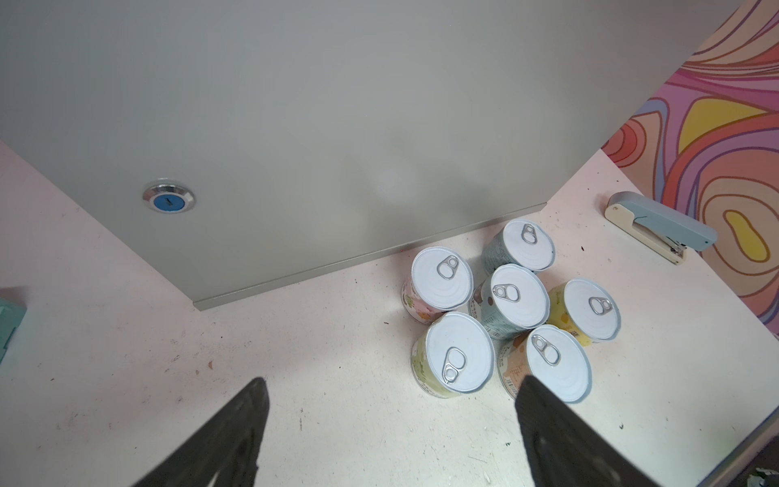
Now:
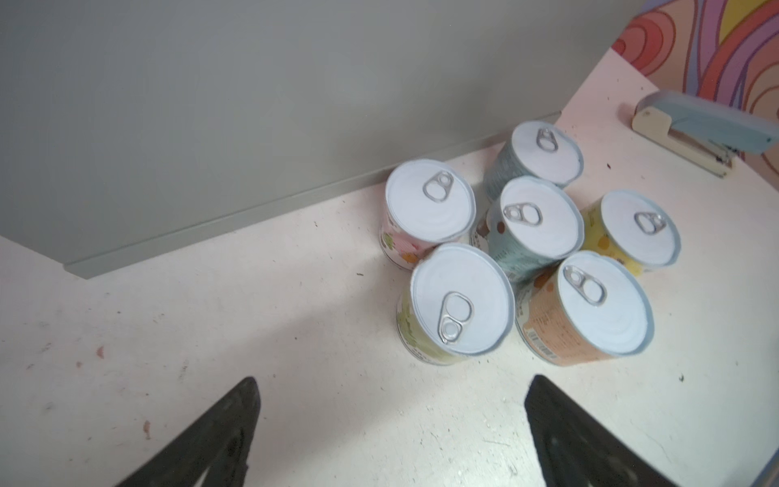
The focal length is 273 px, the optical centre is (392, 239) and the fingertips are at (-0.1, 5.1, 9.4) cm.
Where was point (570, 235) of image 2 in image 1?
[539, 311]
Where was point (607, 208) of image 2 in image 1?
[569, 292]
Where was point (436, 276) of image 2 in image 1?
[443, 334]
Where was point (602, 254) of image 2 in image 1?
[561, 328]
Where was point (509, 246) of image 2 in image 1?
[495, 315]
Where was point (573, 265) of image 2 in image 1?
[539, 334]
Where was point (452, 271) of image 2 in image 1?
[454, 332]
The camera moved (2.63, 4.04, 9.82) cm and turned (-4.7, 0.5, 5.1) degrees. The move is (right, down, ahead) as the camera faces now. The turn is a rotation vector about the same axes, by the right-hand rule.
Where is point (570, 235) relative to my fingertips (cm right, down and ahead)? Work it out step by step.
Match in image 1: (539, 311)
Lens distortion: small, but non-square pixels can throw off triangulation
Estimated depth ≈ 22.7 cm
Right of the camera ≈ 14.9 cm
Down from the camera ≈ -0.2 cm
Offset = (right, down, depth) - fingertips = (14.9, -0.2, 22.7) - (-0.1, 5.1, 9.4) = (15.0, -5.3, 13.3) cm
Between the fingers? no
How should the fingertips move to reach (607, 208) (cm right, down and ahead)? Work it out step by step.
Match in image 1: (569, 292)
Lens distortion: small, but non-square pixels can throw off triangulation
Estimated depth ≈ 24.6 cm
Right of the camera ≈ 19.5 cm
Down from the camera ≈ -2.6 cm
Offset = (right, down, depth) - fingertips = (19.5, -2.6, 24.6) - (-0.1, 5.1, 9.4) = (19.6, -7.7, 15.2) cm
Between the fingers? no
